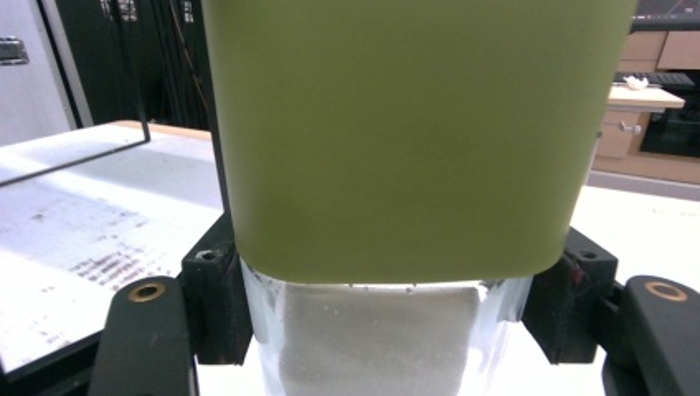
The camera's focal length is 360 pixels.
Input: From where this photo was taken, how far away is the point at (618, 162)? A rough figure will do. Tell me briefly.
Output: It's 197 centimetres away.
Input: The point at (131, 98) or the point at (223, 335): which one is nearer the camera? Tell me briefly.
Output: It's the point at (223, 335).
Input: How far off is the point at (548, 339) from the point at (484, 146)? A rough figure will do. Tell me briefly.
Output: Approximately 5 centimetres.
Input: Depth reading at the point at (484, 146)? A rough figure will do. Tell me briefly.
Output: Roughly 5 centimetres.
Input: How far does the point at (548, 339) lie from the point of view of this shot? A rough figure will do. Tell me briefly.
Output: Roughly 8 centimetres from the viewpoint.
